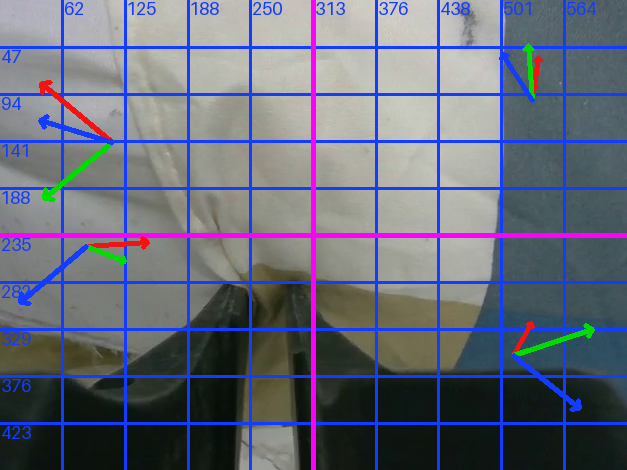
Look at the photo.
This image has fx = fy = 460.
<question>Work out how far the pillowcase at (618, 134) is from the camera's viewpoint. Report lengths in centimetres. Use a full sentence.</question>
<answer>The z-distance from the camera to the pillowcase at (618, 134) is 16.5cm.</answer>
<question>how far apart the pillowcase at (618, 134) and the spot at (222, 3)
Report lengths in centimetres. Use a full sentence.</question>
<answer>The direct distance between the pillowcase at (618, 134) and the spot at (222, 3) works out to 14.0cm.</answer>
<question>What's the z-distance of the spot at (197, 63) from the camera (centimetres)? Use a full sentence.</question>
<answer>The spot at (197, 63) is at a depth of 11.4cm.</answer>
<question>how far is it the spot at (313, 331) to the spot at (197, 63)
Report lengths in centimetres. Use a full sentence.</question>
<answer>The spot at (197, 63) lies at a distance from the spot at (313, 331) of about 7.2cm.</answer>
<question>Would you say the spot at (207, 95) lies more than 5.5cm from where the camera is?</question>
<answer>yes</answer>
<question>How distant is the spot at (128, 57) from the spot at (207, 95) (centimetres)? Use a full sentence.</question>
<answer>A string stretched from the spot at (207, 95) to the spot at (128, 57) would measure 2.1cm.</answer>
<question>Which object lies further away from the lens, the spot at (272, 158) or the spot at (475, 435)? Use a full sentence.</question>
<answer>Comparing how far the spot at (272, 158) and the spot at (475, 435) are from the camera, the farther is the spot at (272, 158).</answer>
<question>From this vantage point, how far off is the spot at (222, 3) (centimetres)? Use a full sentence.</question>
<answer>From where the picture was taken, the spot at (222, 3) is about 11.5cm away.</answer>
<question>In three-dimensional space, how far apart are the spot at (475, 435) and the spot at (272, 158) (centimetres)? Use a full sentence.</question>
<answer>Measured in 3D, the distance from the spot at (475, 435) to the spot at (272, 158) is 10.2cm.</answer>
